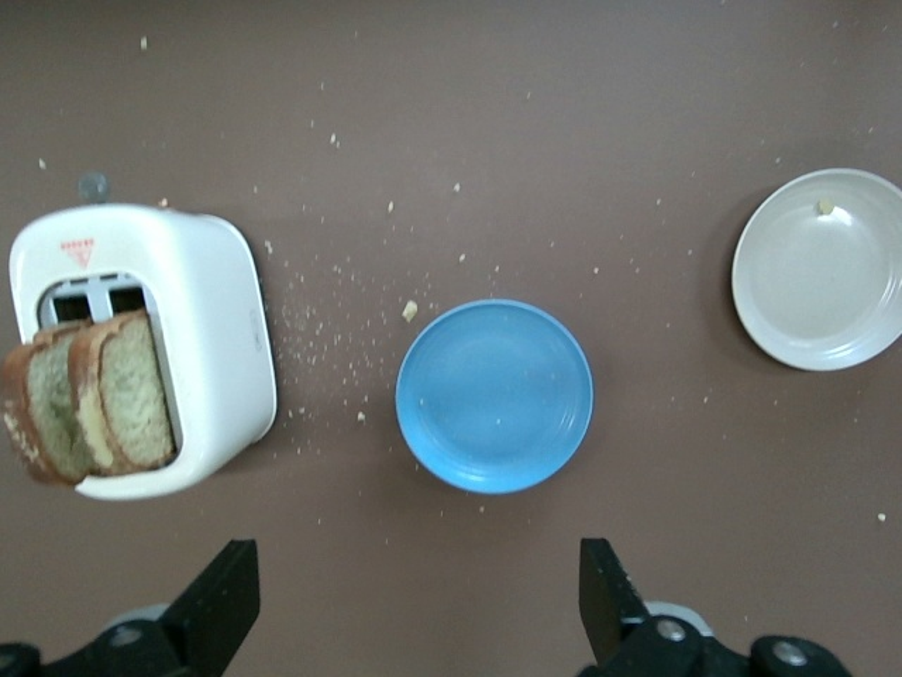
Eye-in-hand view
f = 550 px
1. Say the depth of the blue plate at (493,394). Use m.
about 0.567 m
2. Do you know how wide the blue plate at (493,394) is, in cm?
about 20.1 cm
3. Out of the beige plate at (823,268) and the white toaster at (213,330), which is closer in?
the white toaster
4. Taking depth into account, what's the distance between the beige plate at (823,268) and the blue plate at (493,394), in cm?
about 35.7 cm
